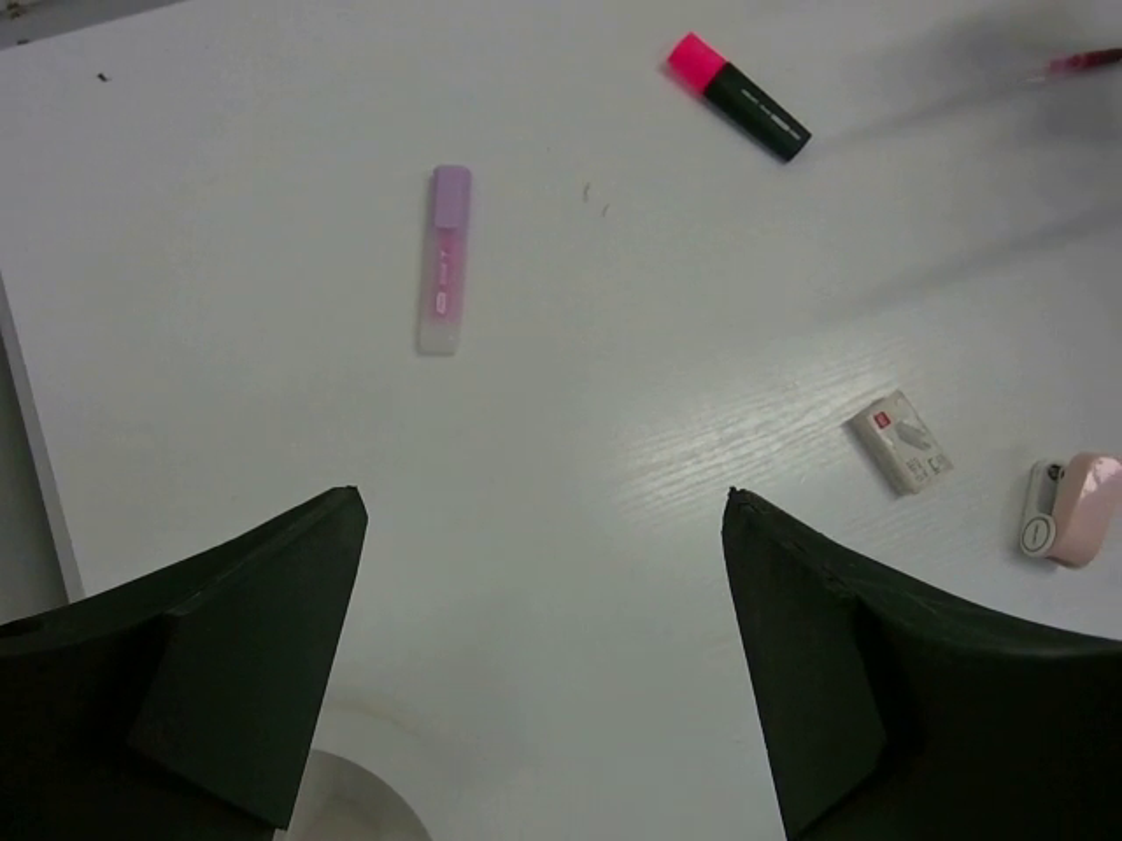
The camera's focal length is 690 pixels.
Prompt: With columns numbered from the right edge, is the column shift that would bring the whitish eraser to the centre positive or negative?
Response: Positive.

Prompt: Drag the whitish eraser horizontally toward the nearest side edge of the frame. Which of its sides is at the front, right or left?
Response: Right.

